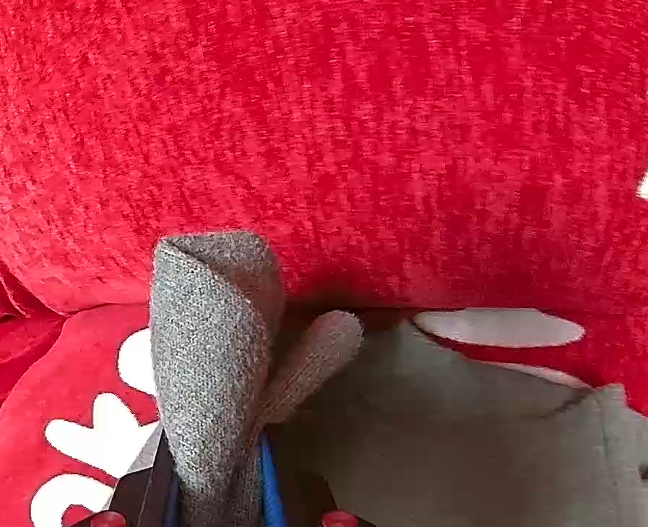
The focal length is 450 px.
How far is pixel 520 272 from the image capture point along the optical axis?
0.187 meters

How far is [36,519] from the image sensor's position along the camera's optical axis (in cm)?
22.1

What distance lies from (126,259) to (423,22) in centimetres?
21.6

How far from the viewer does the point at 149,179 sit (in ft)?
0.669

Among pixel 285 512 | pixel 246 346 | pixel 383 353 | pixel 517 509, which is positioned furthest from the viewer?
pixel 383 353

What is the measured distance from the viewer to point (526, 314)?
23.8 centimetres

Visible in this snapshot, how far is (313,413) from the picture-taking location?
22.0cm

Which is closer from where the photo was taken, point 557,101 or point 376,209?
point 557,101

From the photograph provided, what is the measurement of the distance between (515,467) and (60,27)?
293 mm

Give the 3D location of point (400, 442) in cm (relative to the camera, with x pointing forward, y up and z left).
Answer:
(19.6, -8.2, -3.9)

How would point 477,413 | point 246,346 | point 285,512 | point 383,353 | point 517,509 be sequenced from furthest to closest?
1. point 383,353
2. point 477,413
3. point 517,509
4. point 246,346
5. point 285,512

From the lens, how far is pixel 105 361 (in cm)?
32.7

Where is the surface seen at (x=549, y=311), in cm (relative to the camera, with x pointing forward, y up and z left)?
(22.2, -2.1, -12.6)

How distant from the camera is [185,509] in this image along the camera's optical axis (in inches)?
3.32

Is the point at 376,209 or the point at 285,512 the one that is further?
the point at 376,209

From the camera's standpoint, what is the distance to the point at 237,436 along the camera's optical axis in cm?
9.6

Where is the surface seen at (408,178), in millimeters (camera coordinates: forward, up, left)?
(168, 33, -33)

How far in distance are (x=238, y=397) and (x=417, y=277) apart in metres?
0.130

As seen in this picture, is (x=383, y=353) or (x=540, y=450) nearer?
(x=540, y=450)

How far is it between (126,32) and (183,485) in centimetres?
17.9

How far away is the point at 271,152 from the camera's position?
17.8 centimetres

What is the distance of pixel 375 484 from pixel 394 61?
6.82 inches

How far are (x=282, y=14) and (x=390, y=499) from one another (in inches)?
7.90
